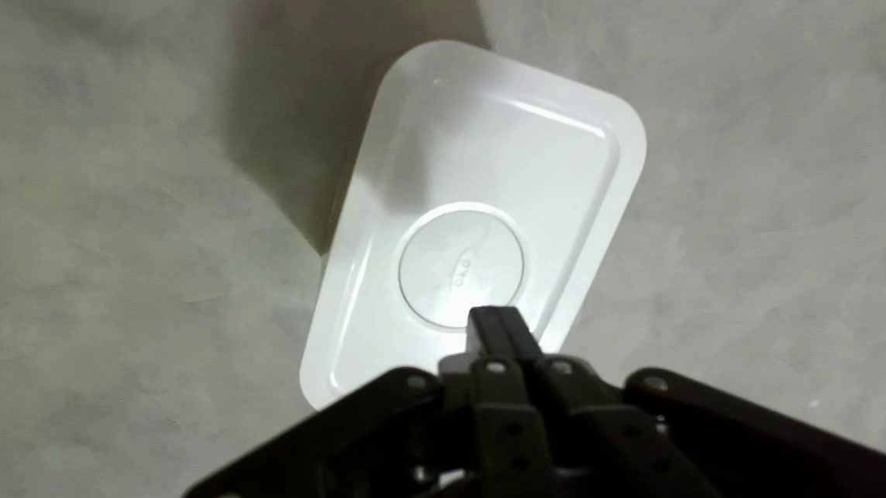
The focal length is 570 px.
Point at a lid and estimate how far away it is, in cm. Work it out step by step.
Pixel: (520, 170)
Endpoints: (341, 210), (587, 290)
Size in the image = sqrt((587 - 341)**2 + (290 - 210)**2) = 259 px
True size ~ 10.4 cm
Distance from the camera = focal length * true size / size in the image = 570 * 10.4 / 259 = 22.9 cm
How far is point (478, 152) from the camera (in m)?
0.204
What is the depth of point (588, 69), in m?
0.357
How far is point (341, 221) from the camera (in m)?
0.208
